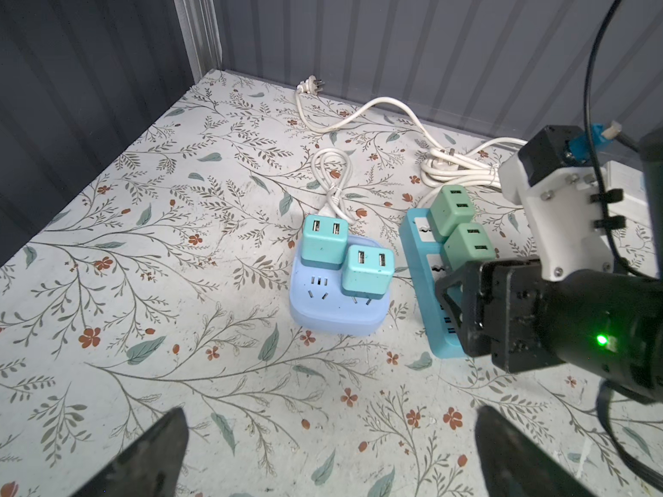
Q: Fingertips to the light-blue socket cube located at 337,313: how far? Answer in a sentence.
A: The gap from the gripper tips to the light-blue socket cube located at 337,313 is around 17 cm.
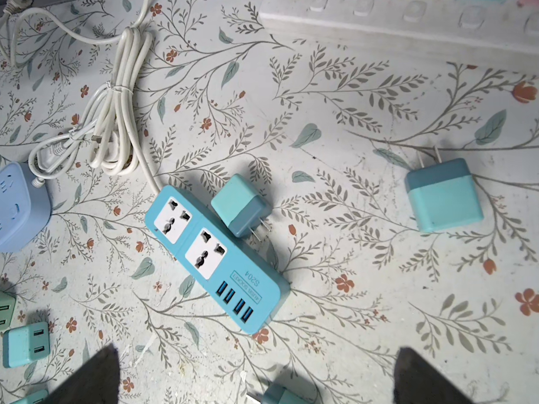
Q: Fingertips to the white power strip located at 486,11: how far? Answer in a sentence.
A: The gap from the gripper tips to the white power strip located at 486,11 is around 28 cm.
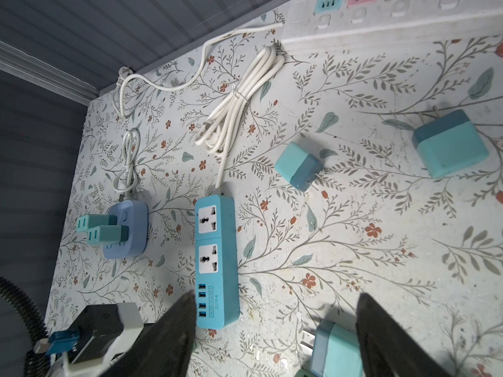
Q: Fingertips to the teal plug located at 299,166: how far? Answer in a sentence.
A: The gap from the gripper tips to the teal plug located at 299,166 is around 17 cm.
